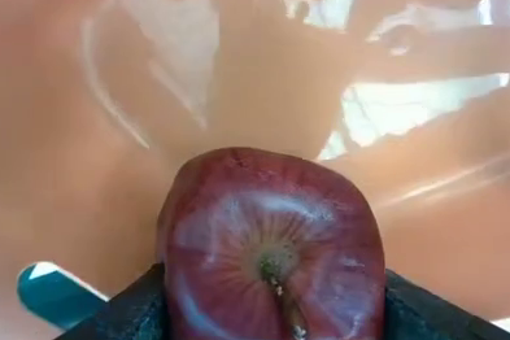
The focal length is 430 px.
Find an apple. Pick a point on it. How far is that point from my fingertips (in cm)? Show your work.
Where the fingertips would meet: pixel (279, 290), depth ≈ 10.9 cm
Apple: pixel (270, 251), depth ≈ 9.5 cm
Forward = object depth - fingertip depth = 9.5 - 10.9 = -1.4 cm
Right of the fingertips ≈ -0.3 cm
Down from the fingertips ≈ -1.1 cm
Straight-line distance = sqrt(forward^2 + right^2 + down^2) = sqrt((-1.4)^2 + (-0.3)^2 + (-1.1)^2) = 1.8 cm
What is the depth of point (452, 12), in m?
0.111
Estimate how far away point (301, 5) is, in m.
0.116
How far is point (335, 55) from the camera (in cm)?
12.5
